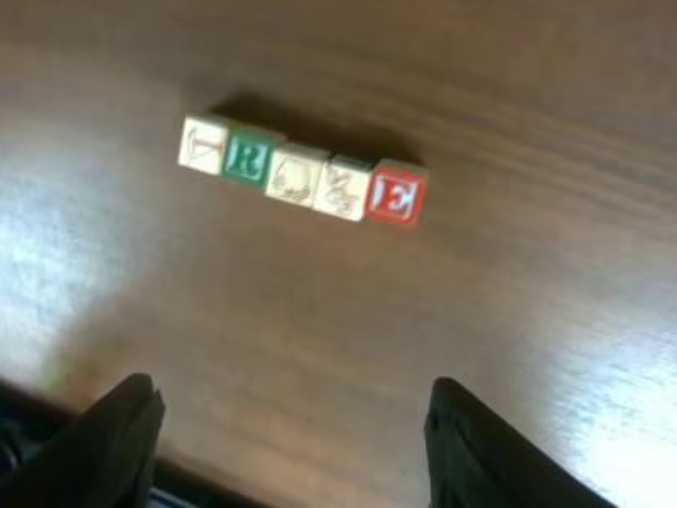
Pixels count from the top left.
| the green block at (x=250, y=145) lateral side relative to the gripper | left |
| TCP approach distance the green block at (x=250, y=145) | 0.24 m |
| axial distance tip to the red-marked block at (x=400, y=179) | 0.22 m |
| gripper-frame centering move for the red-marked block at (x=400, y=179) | 0.06 m to the right, then 0.05 m down |
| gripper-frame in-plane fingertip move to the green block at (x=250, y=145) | 0.02 m to the left, then 0.04 m down |
